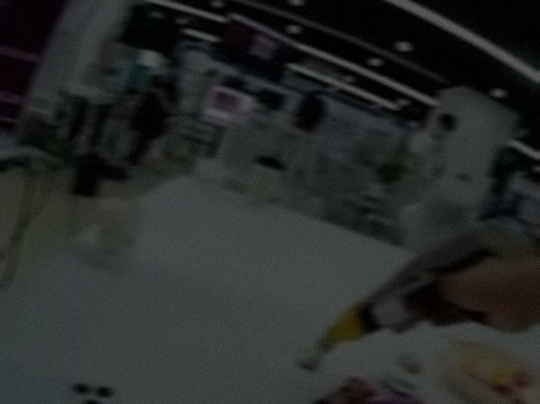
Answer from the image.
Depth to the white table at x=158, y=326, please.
18.1 in
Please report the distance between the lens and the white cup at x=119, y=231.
21.3 in
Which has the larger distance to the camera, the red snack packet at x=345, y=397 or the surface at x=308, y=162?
the surface at x=308, y=162
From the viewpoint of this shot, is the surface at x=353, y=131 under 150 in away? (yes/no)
no
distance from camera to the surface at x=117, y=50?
158.2 in
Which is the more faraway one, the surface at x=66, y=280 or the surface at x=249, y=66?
the surface at x=249, y=66
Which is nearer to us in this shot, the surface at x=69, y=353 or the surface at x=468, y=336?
the surface at x=69, y=353
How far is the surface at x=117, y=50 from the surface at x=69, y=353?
169.5 in
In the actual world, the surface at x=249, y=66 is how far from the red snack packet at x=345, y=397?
112.4 in
